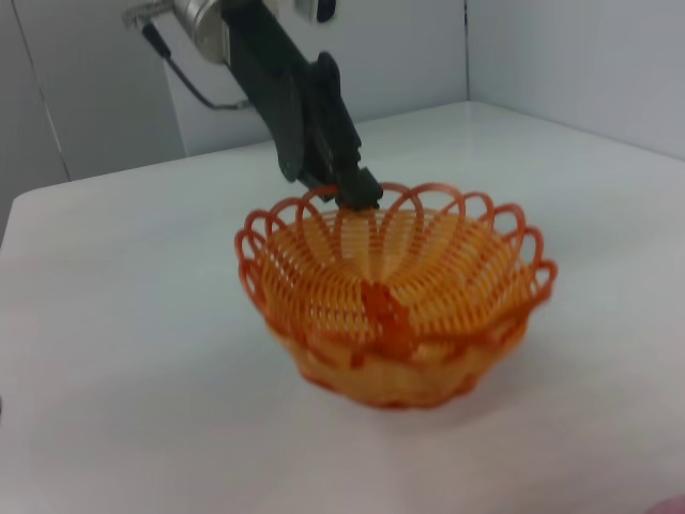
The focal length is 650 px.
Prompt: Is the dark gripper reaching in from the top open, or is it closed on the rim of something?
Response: It looks closed on the rim.

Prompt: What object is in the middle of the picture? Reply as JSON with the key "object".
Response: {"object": "woven basket"}

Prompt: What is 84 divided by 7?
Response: 12

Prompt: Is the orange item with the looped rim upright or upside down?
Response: Upright

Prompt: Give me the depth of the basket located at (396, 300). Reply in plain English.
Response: It's about 37cm away.

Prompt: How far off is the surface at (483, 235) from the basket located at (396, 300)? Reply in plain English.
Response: I'd say 6cm.

